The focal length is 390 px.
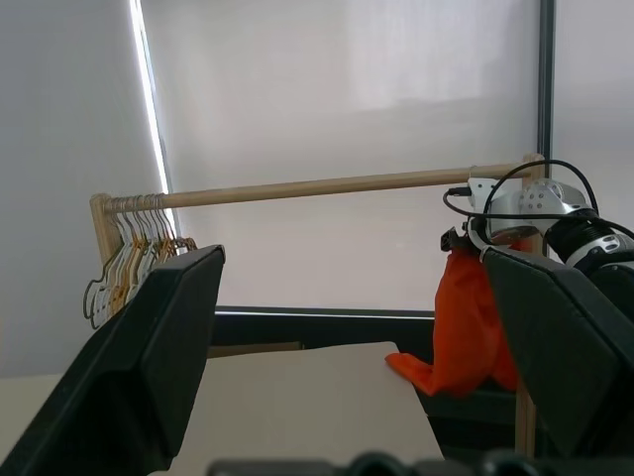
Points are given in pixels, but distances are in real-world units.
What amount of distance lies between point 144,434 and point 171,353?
1.5cm

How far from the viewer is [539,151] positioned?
1.03 meters

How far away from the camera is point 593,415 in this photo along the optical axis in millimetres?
65

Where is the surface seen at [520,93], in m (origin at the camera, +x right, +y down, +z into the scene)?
(0.540, -0.377, 1.027)

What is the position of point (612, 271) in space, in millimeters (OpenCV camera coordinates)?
(272, 34, 353)

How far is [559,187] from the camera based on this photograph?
1.438ft

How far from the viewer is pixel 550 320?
7.7 cm

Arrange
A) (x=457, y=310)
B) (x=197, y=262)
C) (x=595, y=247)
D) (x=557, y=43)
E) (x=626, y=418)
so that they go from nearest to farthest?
(x=626, y=418) < (x=197, y=262) < (x=595, y=247) < (x=457, y=310) < (x=557, y=43)

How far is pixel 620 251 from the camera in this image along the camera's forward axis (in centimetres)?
36.4

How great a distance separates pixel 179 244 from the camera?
0.84 metres

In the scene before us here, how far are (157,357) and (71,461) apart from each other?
0.059 feet

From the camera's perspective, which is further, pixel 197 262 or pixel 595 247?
pixel 595 247

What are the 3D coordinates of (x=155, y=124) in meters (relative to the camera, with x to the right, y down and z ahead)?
(-0.574, -0.391, 1.364)

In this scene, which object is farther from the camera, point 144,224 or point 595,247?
point 144,224

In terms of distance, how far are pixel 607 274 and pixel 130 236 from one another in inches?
31.79

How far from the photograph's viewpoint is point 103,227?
2.596 feet

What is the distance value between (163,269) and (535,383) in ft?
0.27

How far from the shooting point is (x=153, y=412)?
0.07 metres

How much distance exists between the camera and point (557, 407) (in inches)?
2.96

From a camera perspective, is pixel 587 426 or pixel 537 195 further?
pixel 537 195

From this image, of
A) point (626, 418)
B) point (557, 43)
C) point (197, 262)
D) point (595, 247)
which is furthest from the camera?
point (557, 43)

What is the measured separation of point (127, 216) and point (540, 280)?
0.84m
